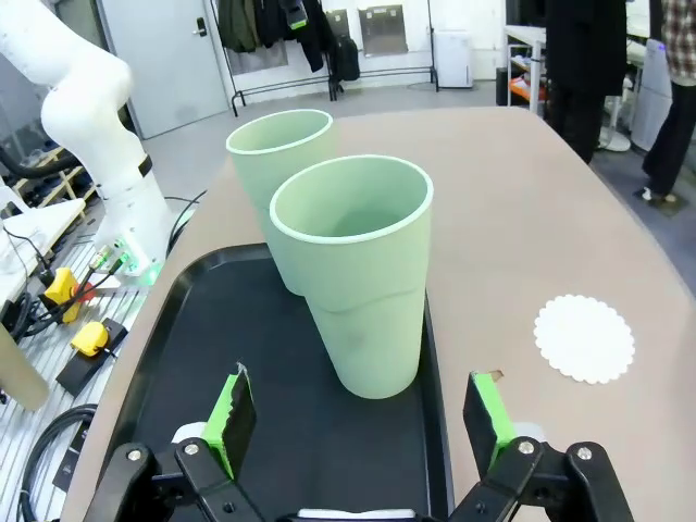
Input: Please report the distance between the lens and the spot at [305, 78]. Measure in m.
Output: approximately 3.68m
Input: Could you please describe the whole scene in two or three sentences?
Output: Two pale green cups stand at the far end of a black tray on a beige tabletop, with a white scalloped disc lying to the right of the tray. The black and green fingers of a gripper reach in from the bottom edge, and a white robot arm stands on the left among cables and yellow devices. In the background there are clothes hanging on a rack, a door, and people standing on the right.
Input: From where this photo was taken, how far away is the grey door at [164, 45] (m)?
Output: approximately 3.20m
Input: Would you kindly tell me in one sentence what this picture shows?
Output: It shows a gripper's view of two light green cups and a black tray on a beige table in a room with a white robot arm.
